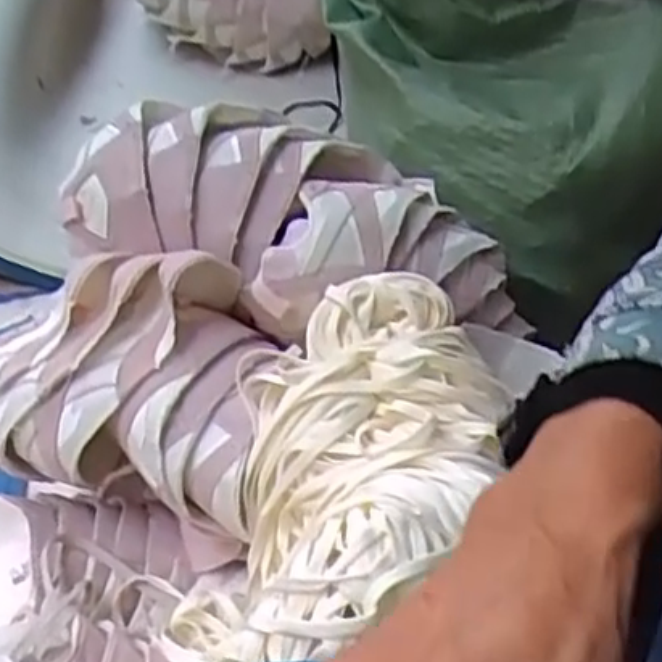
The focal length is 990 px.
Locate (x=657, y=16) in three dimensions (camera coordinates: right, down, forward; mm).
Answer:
(305, -293, 935)

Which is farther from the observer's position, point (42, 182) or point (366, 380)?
point (42, 182)

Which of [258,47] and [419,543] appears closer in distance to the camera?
[419,543]

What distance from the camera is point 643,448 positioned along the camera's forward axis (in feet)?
0.92

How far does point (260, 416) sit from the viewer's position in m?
0.66

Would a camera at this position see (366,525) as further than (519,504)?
Yes

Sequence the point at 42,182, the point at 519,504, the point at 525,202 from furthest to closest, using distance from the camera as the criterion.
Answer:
the point at 42,182, the point at 525,202, the point at 519,504

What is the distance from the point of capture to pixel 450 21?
989 mm

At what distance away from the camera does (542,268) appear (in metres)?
0.93

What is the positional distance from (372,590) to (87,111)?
49.21 inches

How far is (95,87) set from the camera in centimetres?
164.7

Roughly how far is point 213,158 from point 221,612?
13.14 inches

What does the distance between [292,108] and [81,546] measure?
0.97 meters

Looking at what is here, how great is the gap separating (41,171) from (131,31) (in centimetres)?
36.0

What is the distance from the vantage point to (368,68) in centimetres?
97.4

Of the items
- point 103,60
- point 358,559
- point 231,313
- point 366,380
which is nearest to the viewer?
point 358,559

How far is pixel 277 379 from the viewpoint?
656mm

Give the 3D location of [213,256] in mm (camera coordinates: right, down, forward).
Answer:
(-86, -54, 723)

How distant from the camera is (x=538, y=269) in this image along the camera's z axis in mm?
925

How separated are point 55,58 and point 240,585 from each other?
44.96 inches

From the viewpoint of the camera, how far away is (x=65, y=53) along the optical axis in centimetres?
163.7

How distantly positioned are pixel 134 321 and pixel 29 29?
1.03m

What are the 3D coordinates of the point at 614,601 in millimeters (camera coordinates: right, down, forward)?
(73, 69, 253)
